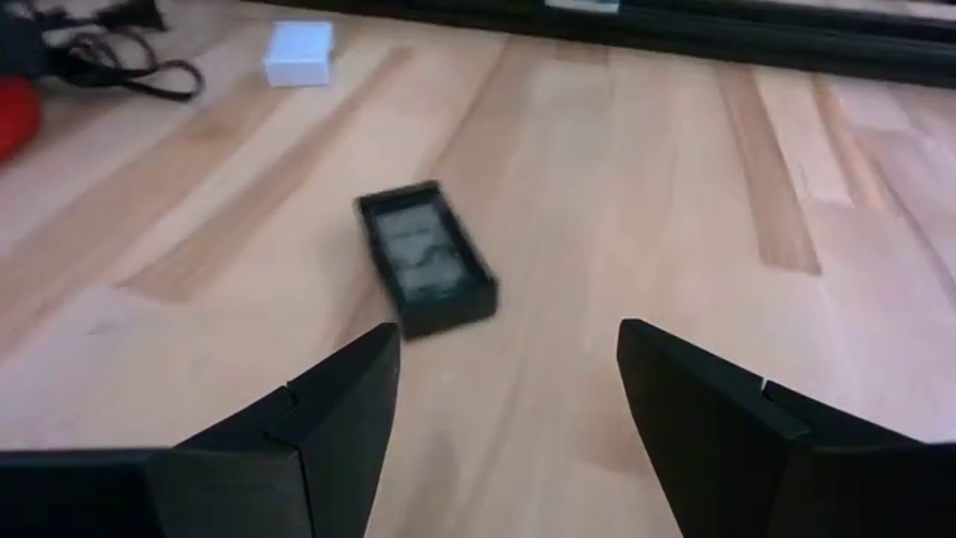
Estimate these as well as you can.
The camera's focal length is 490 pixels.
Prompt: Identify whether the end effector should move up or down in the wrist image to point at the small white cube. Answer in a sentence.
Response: Nudge it up.

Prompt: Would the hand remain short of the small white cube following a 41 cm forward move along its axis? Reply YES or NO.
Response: NO.

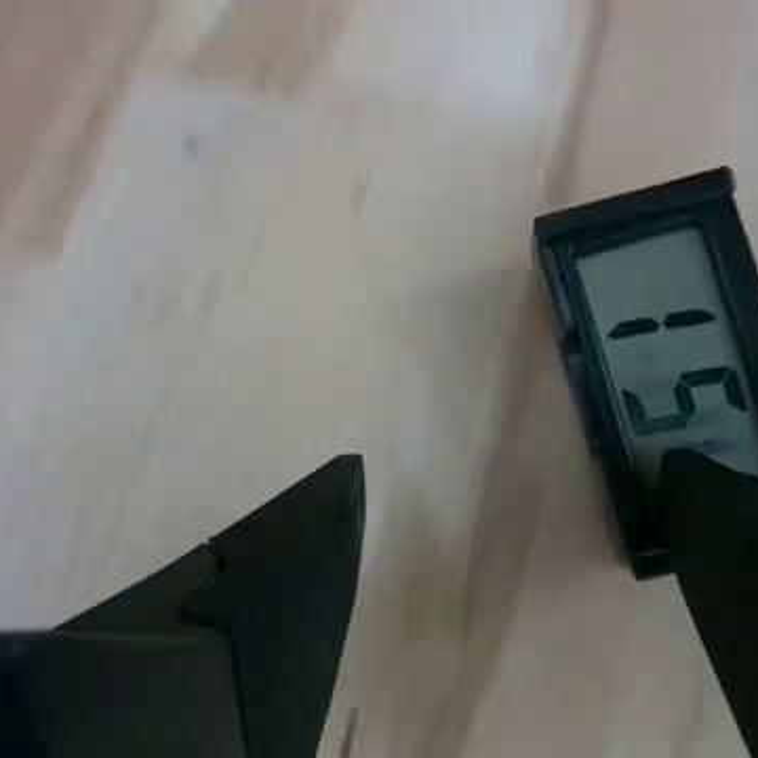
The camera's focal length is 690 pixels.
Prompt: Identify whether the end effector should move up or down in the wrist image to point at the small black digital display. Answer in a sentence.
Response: Nudge it up.

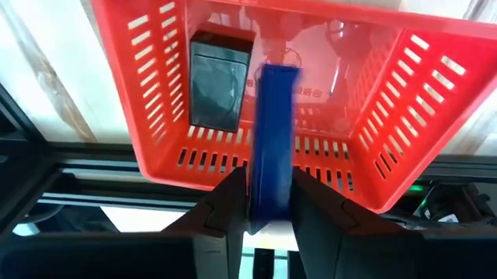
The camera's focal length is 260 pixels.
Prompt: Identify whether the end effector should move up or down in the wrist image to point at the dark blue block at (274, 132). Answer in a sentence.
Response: Nudge it up.

